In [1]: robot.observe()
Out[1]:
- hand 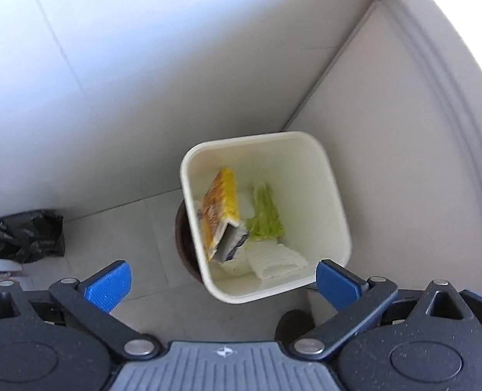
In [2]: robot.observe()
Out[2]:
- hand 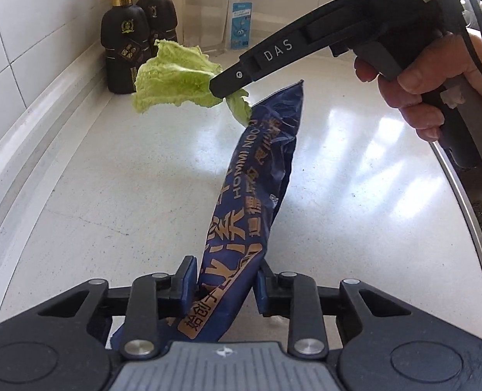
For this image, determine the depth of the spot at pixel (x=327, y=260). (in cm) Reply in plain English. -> Approximately 20.3 centimetres.
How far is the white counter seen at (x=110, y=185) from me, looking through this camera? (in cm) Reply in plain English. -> Its depth is about 23.0 centimetres.
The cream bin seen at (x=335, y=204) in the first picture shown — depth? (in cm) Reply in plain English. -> Maybe 42.2 centimetres.
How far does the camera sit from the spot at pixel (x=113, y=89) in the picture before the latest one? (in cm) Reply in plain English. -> Around 30.8 centimetres.
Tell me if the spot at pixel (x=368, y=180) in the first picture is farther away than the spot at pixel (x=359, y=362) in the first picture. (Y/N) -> Y
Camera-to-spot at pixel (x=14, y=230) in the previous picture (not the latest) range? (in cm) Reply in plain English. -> It's 48.1 centimetres away.
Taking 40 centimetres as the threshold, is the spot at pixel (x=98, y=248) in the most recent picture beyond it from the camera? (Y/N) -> N
